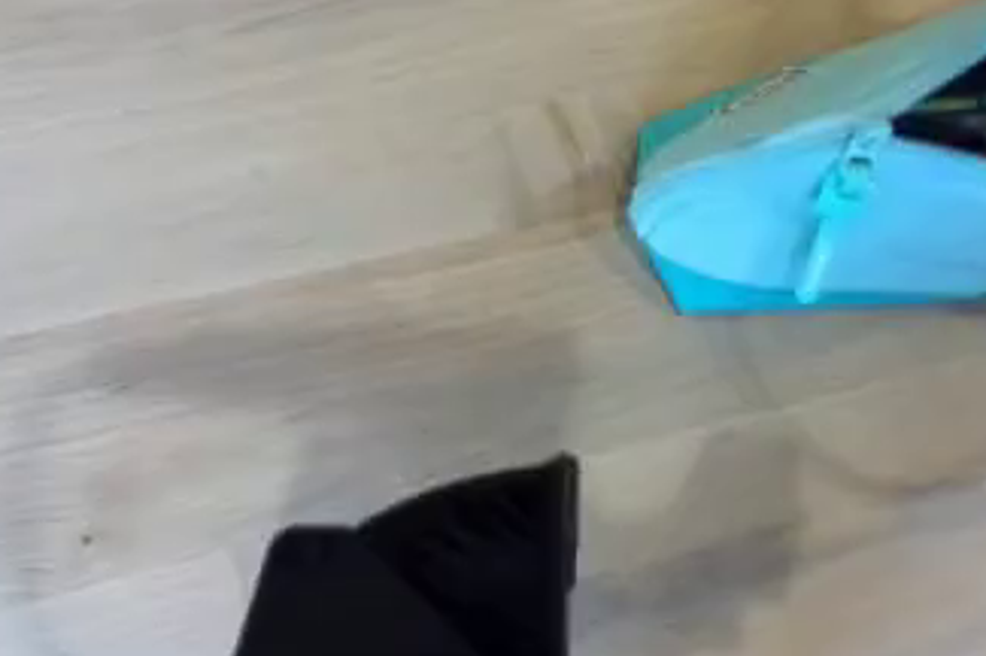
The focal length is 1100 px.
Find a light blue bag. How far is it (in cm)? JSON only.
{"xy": [802, 211], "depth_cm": 37.6}
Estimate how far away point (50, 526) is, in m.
0.389
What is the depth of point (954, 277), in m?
0.417
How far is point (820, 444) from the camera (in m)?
0.449
